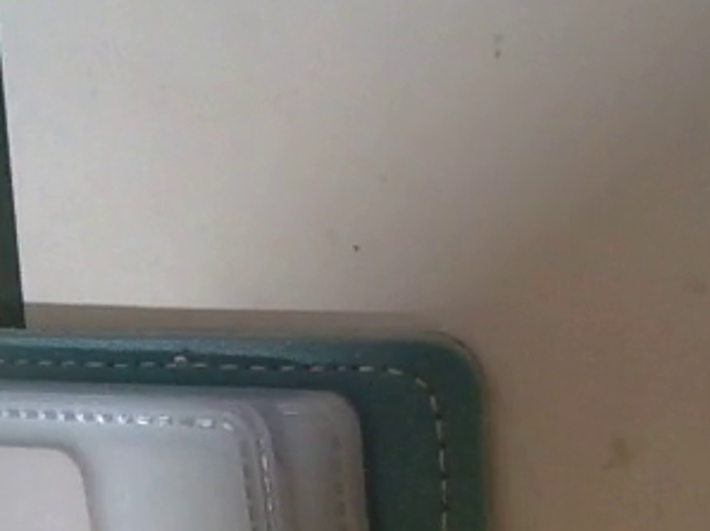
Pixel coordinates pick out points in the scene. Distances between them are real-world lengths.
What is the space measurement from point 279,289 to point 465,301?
0.70 inches

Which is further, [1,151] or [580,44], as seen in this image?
[1,151]

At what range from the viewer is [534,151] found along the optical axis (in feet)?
0.26

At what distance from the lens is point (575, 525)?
8.3 cm

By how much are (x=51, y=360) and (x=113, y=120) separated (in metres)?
0.03

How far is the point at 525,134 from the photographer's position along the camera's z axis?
78 millimetres

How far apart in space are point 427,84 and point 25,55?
0.04 meters

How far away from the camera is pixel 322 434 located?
8.4cm

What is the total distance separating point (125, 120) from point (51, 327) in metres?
0.02

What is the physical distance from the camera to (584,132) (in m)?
0.08

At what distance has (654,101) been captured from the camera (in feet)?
0.24

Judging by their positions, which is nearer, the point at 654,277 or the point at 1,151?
the point at 654,277

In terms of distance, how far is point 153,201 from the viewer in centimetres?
9.2

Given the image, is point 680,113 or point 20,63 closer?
point 680,113

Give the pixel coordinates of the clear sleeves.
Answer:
(198, 529)

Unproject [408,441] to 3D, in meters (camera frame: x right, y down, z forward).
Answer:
(0.005, 0.016, 0.084)

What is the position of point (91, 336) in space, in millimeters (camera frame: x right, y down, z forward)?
(-27, 7, 97)

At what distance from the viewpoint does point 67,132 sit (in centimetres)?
9.4
